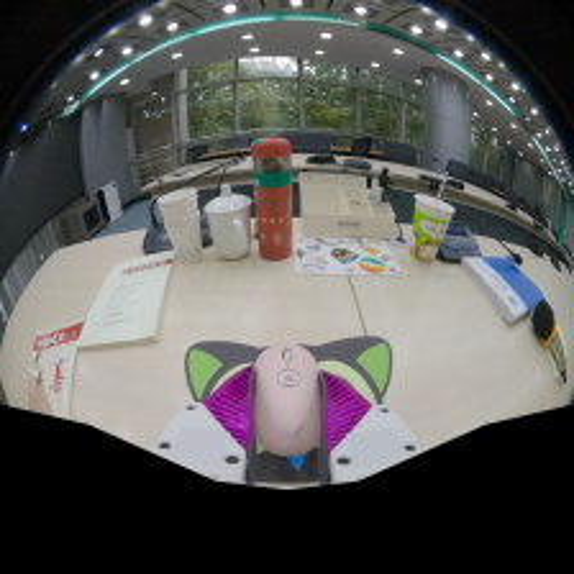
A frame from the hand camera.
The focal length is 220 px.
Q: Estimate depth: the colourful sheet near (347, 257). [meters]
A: 0.427 meters
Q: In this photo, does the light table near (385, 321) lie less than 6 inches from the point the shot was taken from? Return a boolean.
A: false
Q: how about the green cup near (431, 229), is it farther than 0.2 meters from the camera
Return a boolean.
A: true
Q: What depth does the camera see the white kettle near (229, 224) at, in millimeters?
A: 367 millimeters
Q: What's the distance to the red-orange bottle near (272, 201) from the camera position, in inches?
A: 13.7 inches
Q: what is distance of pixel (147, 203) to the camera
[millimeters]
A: 3505 millimeters
